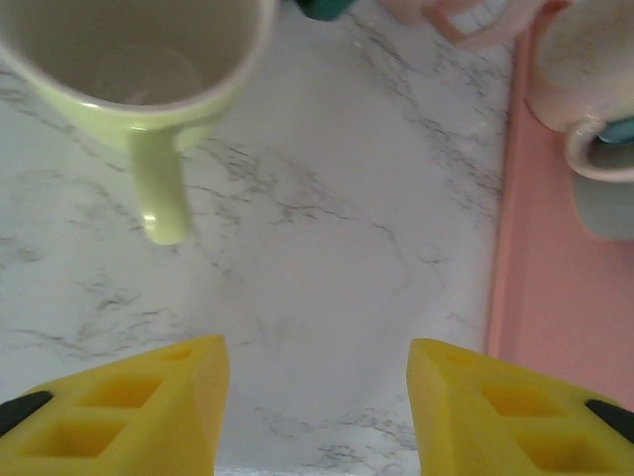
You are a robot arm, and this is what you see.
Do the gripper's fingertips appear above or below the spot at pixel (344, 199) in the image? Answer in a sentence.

In the image, the gripper's fingertips are below the spot at pixel (344, 199).

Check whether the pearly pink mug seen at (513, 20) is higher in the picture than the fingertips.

Yes.

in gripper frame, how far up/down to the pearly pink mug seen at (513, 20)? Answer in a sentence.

Move the gripper 0.072 m up.

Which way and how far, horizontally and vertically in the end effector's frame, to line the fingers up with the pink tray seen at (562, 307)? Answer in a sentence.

You'd move 0.184 m right and 0.119 m down.

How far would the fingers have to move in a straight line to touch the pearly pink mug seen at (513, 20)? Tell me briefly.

About 0.166 m.

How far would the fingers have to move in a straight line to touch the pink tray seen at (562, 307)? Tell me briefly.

About 0.273 m.

